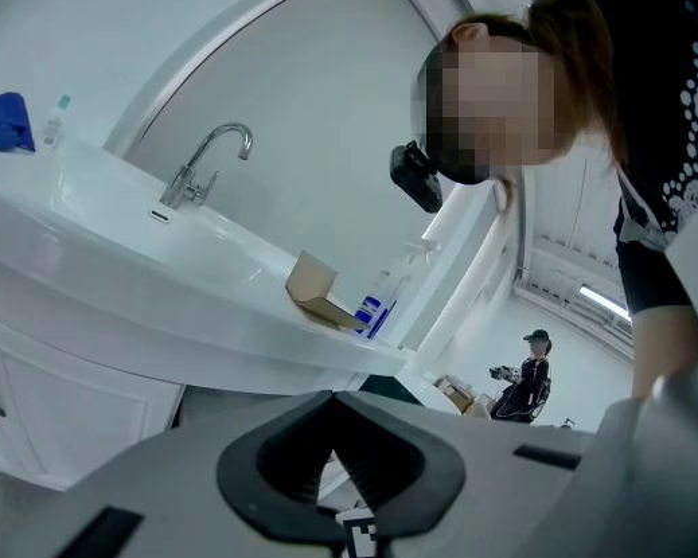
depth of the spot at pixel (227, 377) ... 0.7 feet
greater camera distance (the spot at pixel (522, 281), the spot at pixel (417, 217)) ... the spot at pixel (522, 281)
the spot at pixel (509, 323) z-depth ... 10.2 feet
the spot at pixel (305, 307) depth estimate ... 1.2 feet
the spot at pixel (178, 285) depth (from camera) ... 0.4 feet
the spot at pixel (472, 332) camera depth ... 8.7 feet
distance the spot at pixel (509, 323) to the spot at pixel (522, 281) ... 2.6 feet
